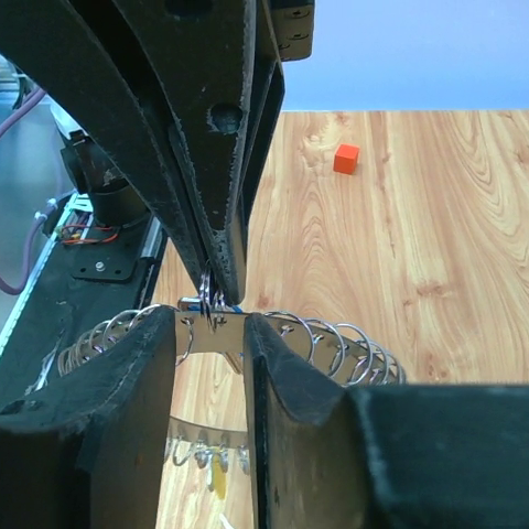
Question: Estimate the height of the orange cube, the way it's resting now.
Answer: 2.1 centimeters

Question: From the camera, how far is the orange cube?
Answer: 58.6 centimeters

